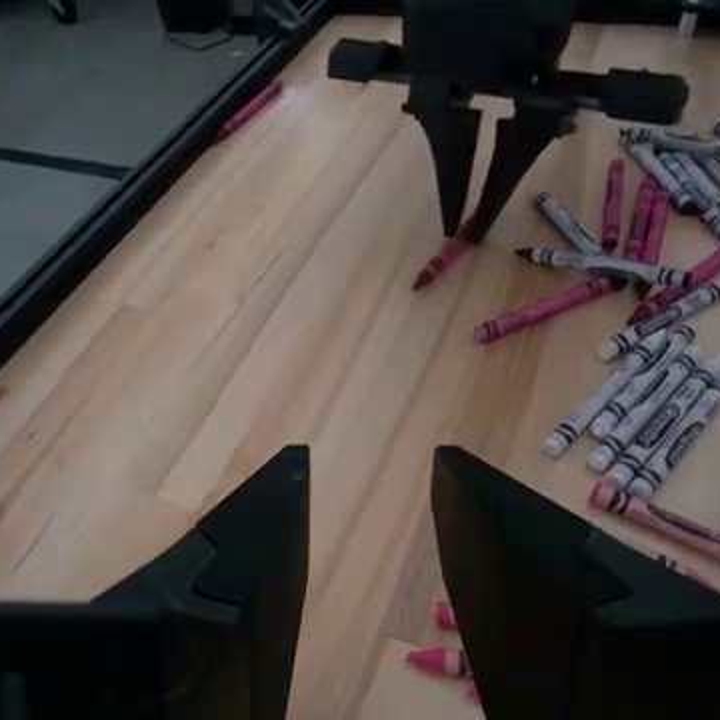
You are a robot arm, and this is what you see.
the red crayon at 615,199 separation from fingertips	338 millimetres
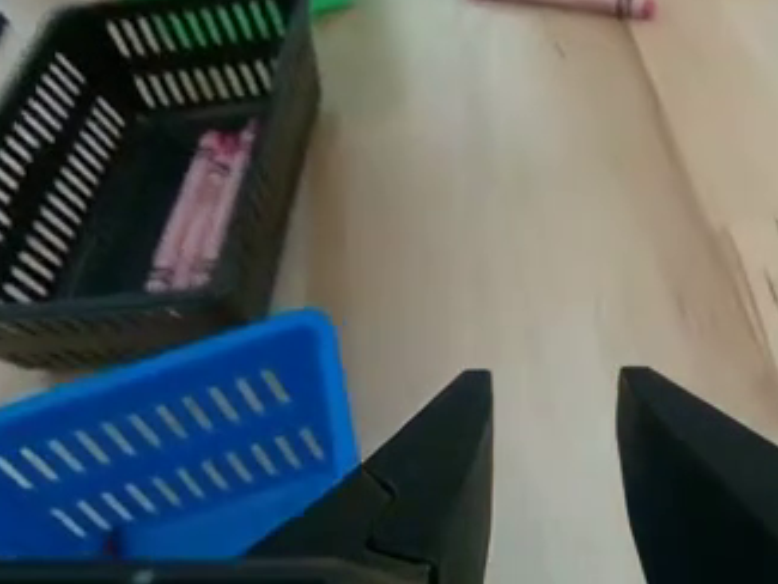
the black basket at 152,68 separation from fingertips	281 millimetres
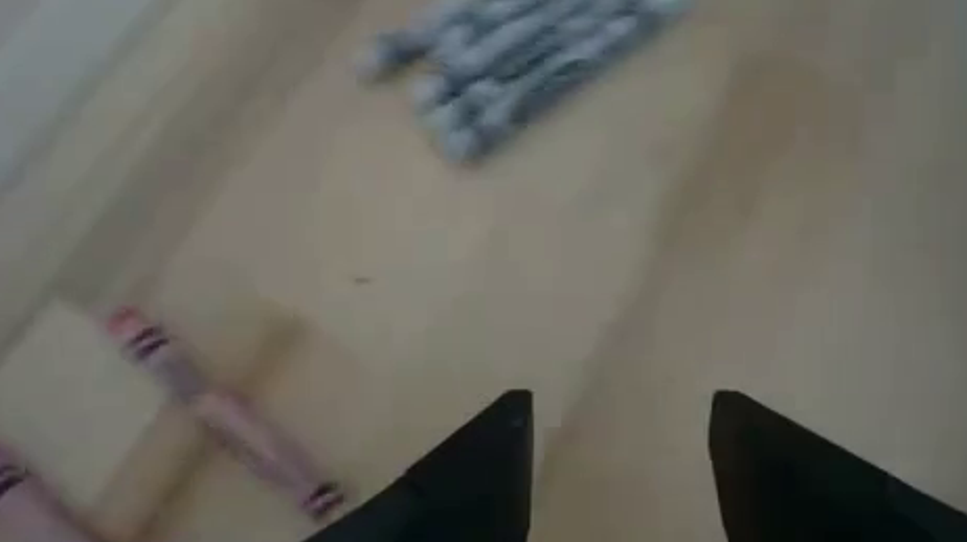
the pink crayon at 248,436 separation from fingertips	110 millimetres
